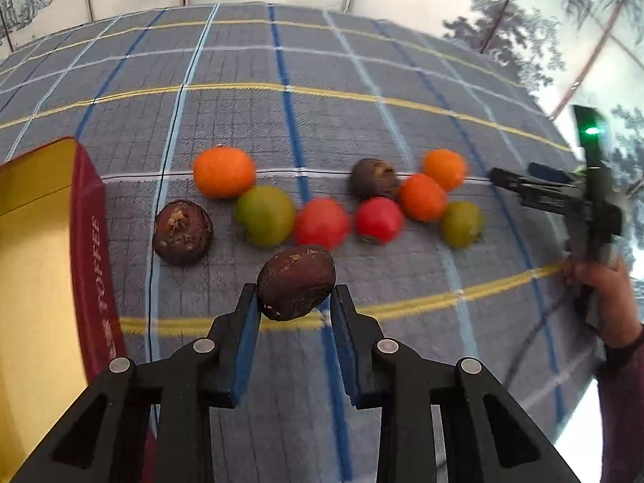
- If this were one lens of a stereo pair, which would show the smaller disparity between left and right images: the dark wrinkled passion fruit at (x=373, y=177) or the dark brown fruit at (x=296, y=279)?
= the dark wrinkled passion fruit
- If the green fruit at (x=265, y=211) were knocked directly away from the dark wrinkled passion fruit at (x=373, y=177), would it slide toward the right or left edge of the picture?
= left
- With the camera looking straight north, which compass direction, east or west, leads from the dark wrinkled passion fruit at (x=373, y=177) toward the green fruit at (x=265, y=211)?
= west
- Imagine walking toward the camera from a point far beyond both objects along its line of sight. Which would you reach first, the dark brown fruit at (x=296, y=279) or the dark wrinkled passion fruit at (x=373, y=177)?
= the dark wrinkled passion fruit
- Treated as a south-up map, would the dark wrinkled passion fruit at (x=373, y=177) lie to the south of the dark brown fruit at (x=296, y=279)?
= yes
